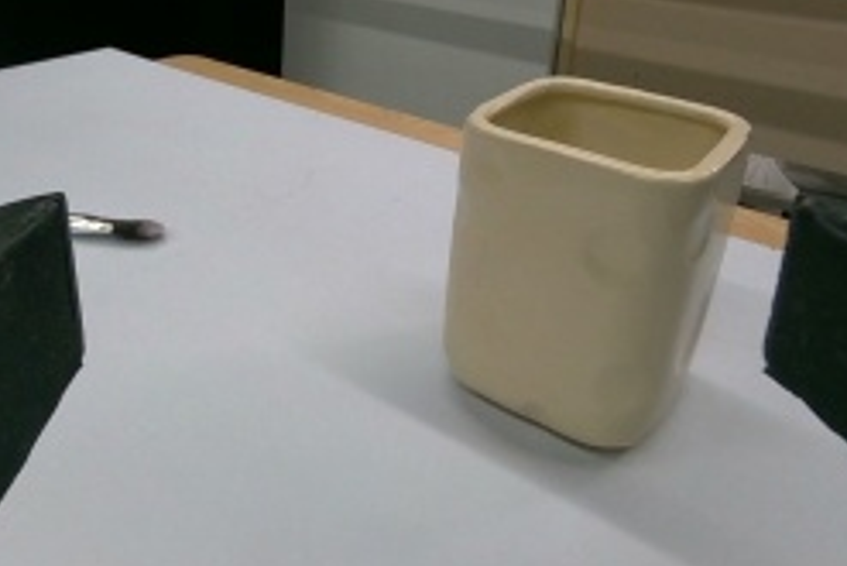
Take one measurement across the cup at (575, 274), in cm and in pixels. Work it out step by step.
Real size ≈ 12.9 cm
Edges: (542, 427), (618, 86)
Size in pixels = √((618 - 542)² + (427 - 86)²) = 349 px
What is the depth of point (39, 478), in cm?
23.5
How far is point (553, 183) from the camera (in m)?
0.226
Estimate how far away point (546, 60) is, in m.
1.555
